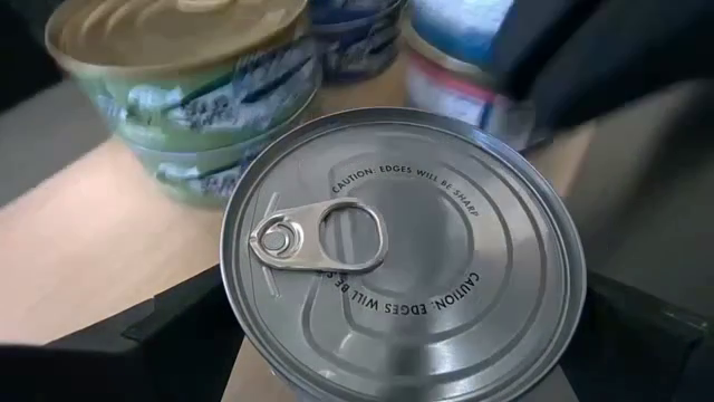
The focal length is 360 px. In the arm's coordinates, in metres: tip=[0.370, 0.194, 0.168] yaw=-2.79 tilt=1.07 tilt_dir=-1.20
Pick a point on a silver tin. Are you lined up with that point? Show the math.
Silver tin: at (403, 251)
Where the gripper would land if lowered straight down: (393, 267)
Error right in the image ≈ 0.002 m
Error up in the image ≈ -0.008 m (as if seen from straight overhead; perspective puts the point's pixel above the landing spot)
Image right, in the arm's axes = (cos(yaw), sin(yaw)) = (cos(-2.79), sin(-2.79)) = (-0.939, -0.344)
Image up, in the arm's axes = (-sin(yaw), cos(yaw)) = (0.344, -0.939)
Move = error right × image right + error up × image up = 0.002 × (-0.939, -0.344) + (-0.008) × (0.344, -0.939) = (-0.005, 0.007) m
New position = tip + move = (0.370, 0.194) + (-0.005, 0.007) = (0.365, 0.201) m
Distance to move = √((-0.005)² + 0.007²) = 0.009 m
Lined up (within 0.02 m)? 0.009 < 0.02, so yes
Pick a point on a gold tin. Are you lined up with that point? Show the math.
Gold tin: at (183, 50)
Where the gripper would land if lowered straight down: (393, 267)
Error right in the image ≈ -0.062 m
Error up in the image ≈ 0.049 m
Image right, in the arm's axes = (cos(yaw), sin(yaw)) = (cos(-2.79), sin(-2.79)) = (-0.939, -0.344)
Image up, in the arm's axes = (-sin(yaw), cos(yaw)) = (0.344, -0.939)
Move = error right × image right + error up × image up = -0.062 × (-0.939, -0.344) + 0.049 × (0.344, -0.939) = (0.075, -0.025) m
New position = tip + move = (0.370, 0.194) + (0.075, -0.025) = (0.445, 0.169) m
Distance to move = √(0.075² + (-0.025)²) = 0.079 m
Lined up (within 0.02 m)? 0.079 ≥ 0.02, so no
